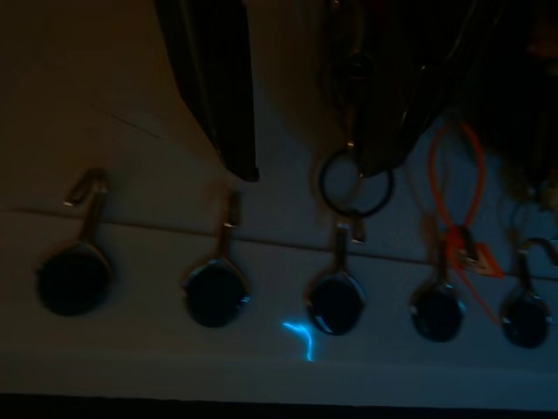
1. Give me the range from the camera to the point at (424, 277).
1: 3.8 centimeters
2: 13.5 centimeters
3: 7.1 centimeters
2
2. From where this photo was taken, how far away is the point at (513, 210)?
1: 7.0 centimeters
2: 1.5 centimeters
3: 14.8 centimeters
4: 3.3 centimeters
3
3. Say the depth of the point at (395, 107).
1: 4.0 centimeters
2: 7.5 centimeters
2
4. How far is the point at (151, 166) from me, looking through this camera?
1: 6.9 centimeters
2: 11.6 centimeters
2
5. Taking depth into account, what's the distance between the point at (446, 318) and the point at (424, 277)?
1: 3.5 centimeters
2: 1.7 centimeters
2
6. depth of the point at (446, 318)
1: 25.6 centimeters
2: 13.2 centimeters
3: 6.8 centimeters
2
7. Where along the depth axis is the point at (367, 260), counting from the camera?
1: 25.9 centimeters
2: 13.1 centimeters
2
